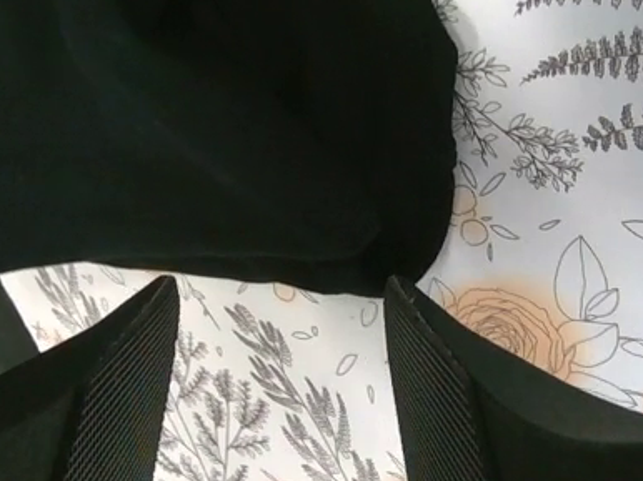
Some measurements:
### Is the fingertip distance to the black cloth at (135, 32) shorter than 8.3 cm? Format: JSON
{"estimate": true}

